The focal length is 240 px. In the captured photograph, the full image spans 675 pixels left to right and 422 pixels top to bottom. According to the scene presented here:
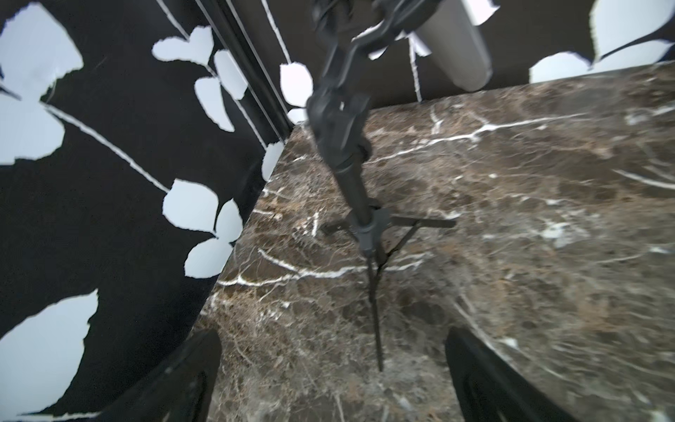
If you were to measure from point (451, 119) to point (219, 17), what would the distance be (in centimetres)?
41.9

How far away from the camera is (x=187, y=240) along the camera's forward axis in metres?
0.368

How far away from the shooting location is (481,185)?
28.8 cm

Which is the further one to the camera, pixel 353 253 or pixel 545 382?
pixel 353 253

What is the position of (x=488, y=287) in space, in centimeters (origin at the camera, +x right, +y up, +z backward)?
(14.9, -7.3, -22.4)

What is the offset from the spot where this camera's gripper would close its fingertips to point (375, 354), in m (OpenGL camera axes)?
(0.042, -0.082, -0.129)

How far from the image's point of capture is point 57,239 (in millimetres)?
245

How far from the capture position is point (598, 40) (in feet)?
1.042

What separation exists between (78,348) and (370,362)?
0.315 metres

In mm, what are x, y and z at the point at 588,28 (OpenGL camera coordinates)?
(341, 218, -312)

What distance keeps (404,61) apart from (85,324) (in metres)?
0.550

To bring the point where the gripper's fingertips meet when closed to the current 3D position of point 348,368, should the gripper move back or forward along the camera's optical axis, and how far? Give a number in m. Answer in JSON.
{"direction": "forward", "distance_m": 0.131}

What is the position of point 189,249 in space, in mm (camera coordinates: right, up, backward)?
(-221, -65, -369)

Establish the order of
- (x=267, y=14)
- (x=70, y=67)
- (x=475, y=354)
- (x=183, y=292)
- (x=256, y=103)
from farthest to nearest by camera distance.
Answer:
(x=256, y=103) > (x=267, y=14) > (x=183, y=292) > (x=70, y=67) > (x=475, y=354)

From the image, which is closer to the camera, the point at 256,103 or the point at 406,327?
the point at 406,327

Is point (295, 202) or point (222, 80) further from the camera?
point (222, 80)

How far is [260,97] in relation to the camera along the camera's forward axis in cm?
50.4

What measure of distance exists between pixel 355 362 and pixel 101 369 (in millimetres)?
295

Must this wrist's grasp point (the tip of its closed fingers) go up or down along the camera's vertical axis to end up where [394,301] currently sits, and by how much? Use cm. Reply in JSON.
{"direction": "down", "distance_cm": 4.4}

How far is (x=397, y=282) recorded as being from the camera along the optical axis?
25.6 cm

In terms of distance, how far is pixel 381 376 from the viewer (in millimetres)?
213

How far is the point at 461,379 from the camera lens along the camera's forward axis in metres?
0.086

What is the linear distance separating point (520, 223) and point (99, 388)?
0.498 m

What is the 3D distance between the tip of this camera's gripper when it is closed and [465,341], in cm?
4.9

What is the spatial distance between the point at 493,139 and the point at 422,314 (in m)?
0.244

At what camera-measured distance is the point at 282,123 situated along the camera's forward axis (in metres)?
0.547

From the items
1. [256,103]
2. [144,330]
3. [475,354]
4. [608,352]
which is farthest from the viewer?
[256,103]
